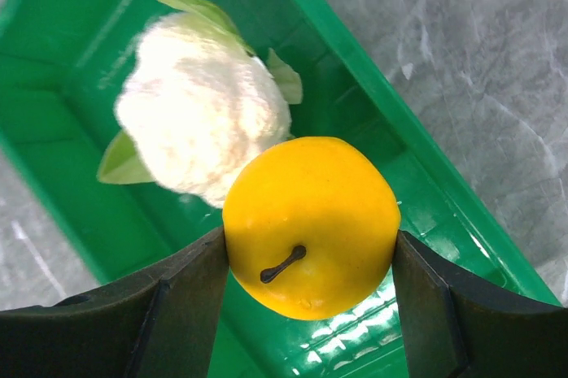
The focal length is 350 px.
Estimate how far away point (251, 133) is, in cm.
19.1
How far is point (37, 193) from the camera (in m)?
0.256
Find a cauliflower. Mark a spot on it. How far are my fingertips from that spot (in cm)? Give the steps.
Where the fingertips would meet: at (313, 237), depth ~ 14.9 cm
Cauliflower: at (202, 109), depth ~ 17.6 cm
Ahead = object depth - fingertip depth = 17.6 - 14.9 = 2.7 cm
Right of the fingertips ~ -5.7 cm
Down from the fingertips ~ -6.0 cm
Distance = sqrt(ahead**2 + right**2 + down**2) = sqrt(2.7**2 + (-5.7)**2 + (-6.0)**2) = 8.7 cm
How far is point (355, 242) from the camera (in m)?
0.127
